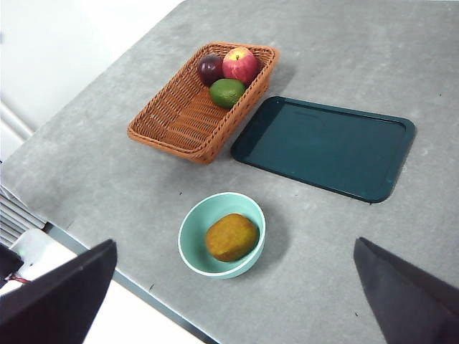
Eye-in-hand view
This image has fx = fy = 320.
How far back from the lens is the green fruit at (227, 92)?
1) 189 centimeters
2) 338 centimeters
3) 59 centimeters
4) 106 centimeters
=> 3
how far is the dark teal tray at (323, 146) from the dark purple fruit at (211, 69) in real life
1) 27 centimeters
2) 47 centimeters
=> 1
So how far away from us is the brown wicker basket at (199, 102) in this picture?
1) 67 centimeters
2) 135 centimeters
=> 1
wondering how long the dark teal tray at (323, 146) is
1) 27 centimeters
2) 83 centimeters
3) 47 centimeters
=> 1
